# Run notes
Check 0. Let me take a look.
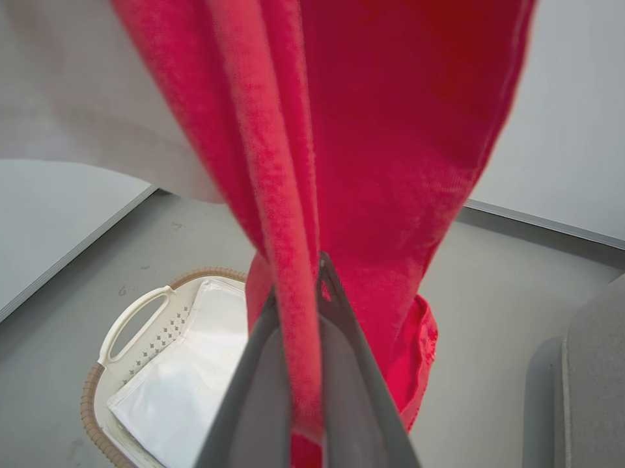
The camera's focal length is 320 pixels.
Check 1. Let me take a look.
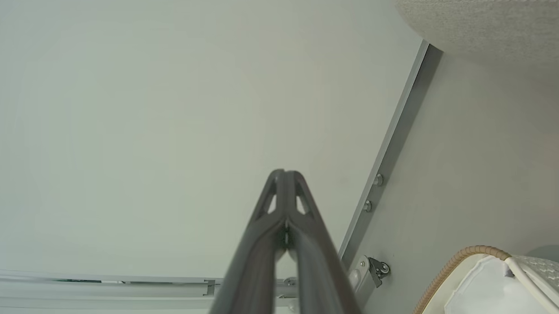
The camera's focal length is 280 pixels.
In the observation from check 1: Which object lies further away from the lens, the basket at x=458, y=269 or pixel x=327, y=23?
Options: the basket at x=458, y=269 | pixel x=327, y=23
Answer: pixel x=327, y=23
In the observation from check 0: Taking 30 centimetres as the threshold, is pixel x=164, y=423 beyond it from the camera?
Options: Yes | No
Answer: Yes
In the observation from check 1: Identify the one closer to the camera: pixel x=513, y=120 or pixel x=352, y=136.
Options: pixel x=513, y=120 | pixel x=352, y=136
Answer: pixel x=513, y=120
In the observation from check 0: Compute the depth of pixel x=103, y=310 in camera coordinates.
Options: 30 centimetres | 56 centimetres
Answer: 56 centimetres
